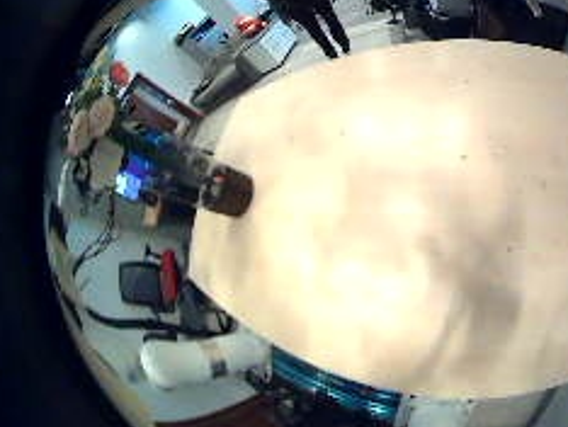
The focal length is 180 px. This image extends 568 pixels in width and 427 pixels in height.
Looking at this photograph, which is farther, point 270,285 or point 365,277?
point 270,285

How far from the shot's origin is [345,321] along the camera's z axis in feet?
0.865

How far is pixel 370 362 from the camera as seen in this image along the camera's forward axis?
0.222 metres

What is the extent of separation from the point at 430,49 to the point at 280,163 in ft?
1.532

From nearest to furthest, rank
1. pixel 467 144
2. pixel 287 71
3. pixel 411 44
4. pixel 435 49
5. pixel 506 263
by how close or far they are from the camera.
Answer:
pixel 506 263
pixel 467 144
pixel 435 49
pixel 411 44
pixel 287 71

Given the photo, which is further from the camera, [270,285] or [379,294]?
[270,285]

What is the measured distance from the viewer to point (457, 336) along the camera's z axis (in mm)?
140

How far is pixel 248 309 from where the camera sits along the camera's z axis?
0.435 meters

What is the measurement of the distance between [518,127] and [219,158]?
86.0cm

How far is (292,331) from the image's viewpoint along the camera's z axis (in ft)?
1.102

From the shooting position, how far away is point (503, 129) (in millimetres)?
118

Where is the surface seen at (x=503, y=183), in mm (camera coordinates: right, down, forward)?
(289, -38, 120)

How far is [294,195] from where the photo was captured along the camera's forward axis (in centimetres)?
39.1

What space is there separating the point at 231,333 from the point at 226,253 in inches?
54.89

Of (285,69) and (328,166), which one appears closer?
(328,166)

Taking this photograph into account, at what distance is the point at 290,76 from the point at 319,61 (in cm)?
175.5

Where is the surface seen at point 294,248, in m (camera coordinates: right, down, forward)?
(0.019, 0.068, 0.363)

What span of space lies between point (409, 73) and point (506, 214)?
349mm

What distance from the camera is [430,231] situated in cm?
19.4

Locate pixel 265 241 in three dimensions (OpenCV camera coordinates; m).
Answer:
(-0.041, 0.061, 0.425)

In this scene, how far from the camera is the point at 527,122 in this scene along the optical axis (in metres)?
0.081

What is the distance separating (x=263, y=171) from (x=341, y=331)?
0.399 m

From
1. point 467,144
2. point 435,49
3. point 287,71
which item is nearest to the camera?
point 467,144
